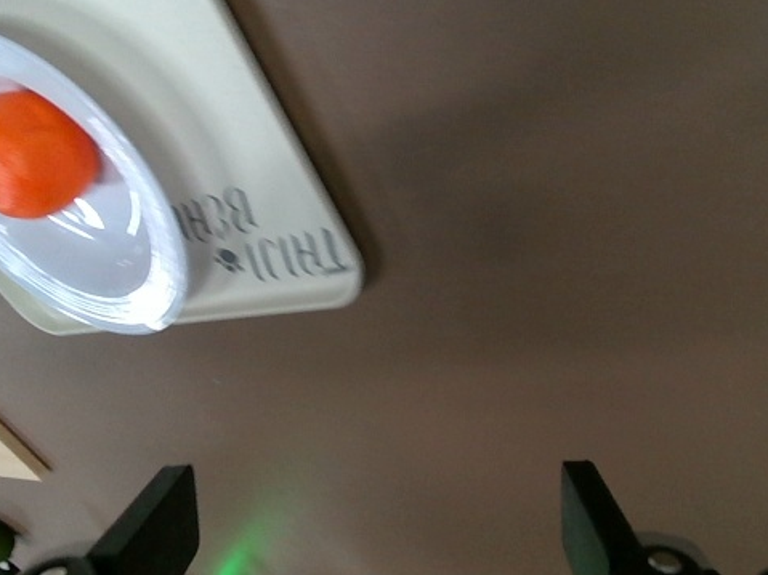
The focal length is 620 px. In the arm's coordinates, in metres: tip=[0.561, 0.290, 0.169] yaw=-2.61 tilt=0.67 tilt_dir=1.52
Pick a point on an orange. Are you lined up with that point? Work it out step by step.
Orange: pixel (24, 156)
Spot straight below the gripper: (539, 170)
Offset right in the picture ≈ -0.274 m
Offset up in the picture ≈ -0.021 m (measured parallel to the ground, though from here the point appears above the landing spot)
Picture right, in the arm's axes = (cos(yaw), sin(yaw)) = (cos(-2.61), sin(-2.61)) = (-0.862, -0.507)
Picture up, in the arm's axes = (-sin(yaw), cos(yaw)) = (0.507, -0.862)
Move = offset right × picture right + offset up × picture up = -0.274 × (-0.862, -0.507) + (-0.021) × (0.507, -0.862) = (0.226, 0.157) m
Target = tip + move = (0.561, 0.290) + (0.226, 0.157) = (0.787, 0.447) m
Length of the move = √(0.226² + 0.157²) = 0.275 m
Lined up (within 0.02 m)? 0.275 ≥ 0.02, so no
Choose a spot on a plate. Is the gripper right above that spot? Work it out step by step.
Plate: pixel (103, 260)
Spot straight below the gripper: (539, 170)
Offset right in the picture ≈ -0.315 m
Offset up in the picture ≈ -0.144 m
Picture right, in the arm's axes = (cos(yaw), sin(yaw)) = (cos(-2.61), sin(-2.61)) = (-0.862, -0.507)
Picture up, in the arm's axes = (-sin(yaw), cos(yaw)) = (0.507, -0.862)
Move = offset right × picture right + offset up × picture up = -0.315 × (-0.862, -0.507) + (-0.144) × (0.507, -0.862) = (0.199, 0.284) m
Target = tip + move = (0.561, 0.290) + (0.199, 0.284) = (0.760, 0.574) m
Length of the move = √(0.199² + 0.284²) = 0.347 m
Lined up (within 0.02 m)? 0.347 ≥ 0.02, so no
